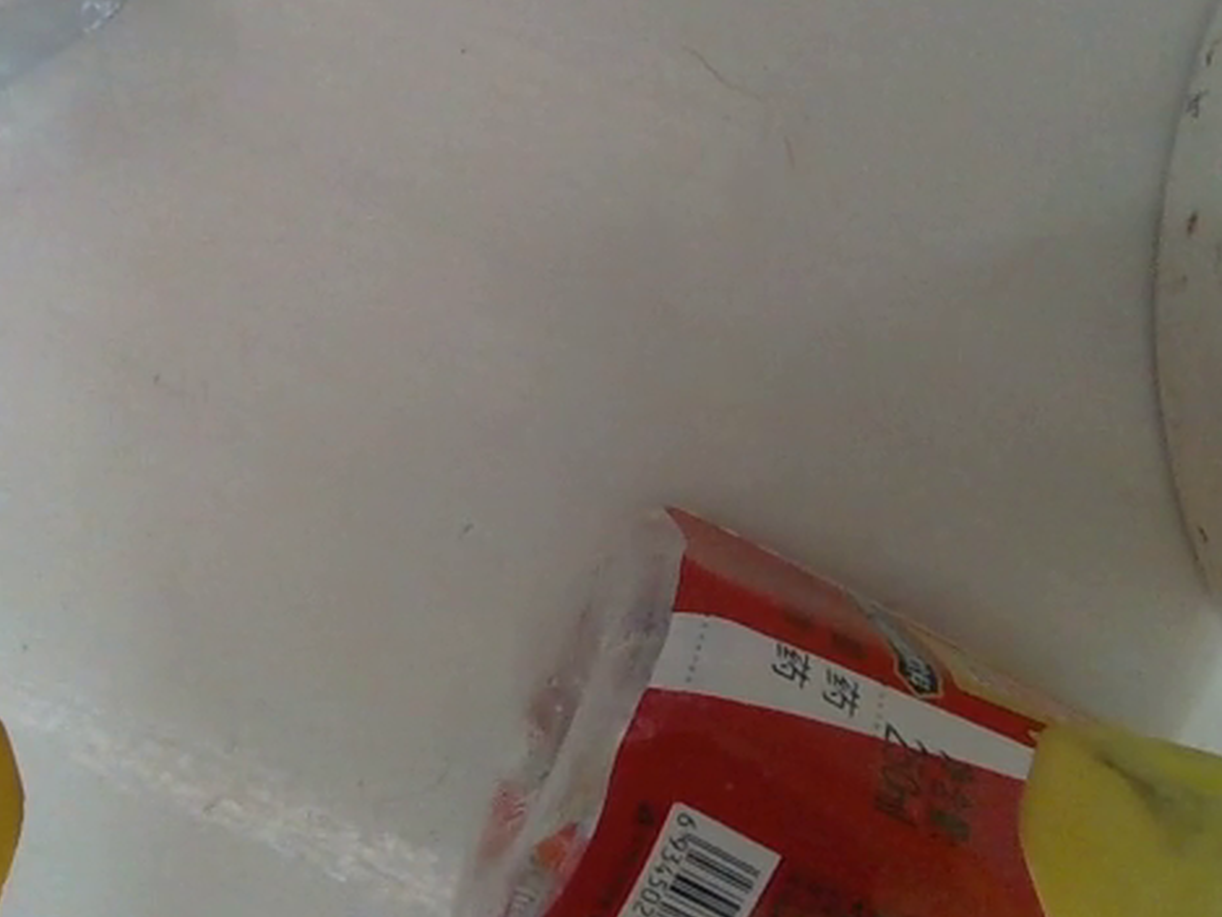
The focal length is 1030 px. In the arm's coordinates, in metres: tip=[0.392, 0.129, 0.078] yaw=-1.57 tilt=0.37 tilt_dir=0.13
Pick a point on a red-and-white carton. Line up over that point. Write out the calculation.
Red-and-white carton: pixel (775, 847)
Spot straight below the gripper: (540, 585)
Offset right in the picture: about 0.024 m
Offset up in the picture: about -0.009 m
Picture right, in the arm's axes = (cos(yaw), sin(yaw)) = (cos(-1.57), sin(-1.57)) = (0.001, -1.000)
Picture up, in the arm's axes = (-sin(yaw), cos(yaw)) = (1.000, 0.001)
Move = offset right * picture right + offset up * picture up = 0.024 * (0.001, -1.000) + (-0.009) * (1.000, 0.001) = (-0.009, -0.024) m
New position = tip + move = (0.392, 0.129) + (-0.009, -0.024) = (0.383, 0.105) m
Distance to move = sqrt((-0.009)^2 + (-0.024)^2) = 0.026 m
Already lined up (within 0.02 m)? 0.026 >= 0.02, so no
